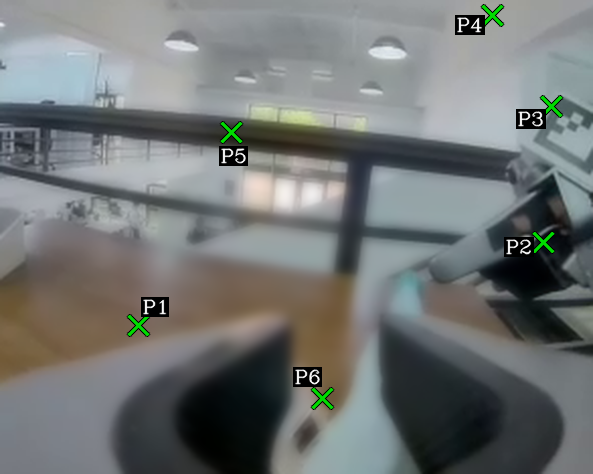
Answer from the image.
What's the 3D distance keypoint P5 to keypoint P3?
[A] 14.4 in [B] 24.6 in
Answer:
B
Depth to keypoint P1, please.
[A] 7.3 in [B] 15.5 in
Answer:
B
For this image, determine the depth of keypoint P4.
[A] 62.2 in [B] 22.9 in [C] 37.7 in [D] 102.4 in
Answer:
D
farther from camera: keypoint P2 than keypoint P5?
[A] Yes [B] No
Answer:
B
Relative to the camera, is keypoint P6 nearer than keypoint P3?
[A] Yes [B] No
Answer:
B
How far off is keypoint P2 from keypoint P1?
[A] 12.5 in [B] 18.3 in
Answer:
B
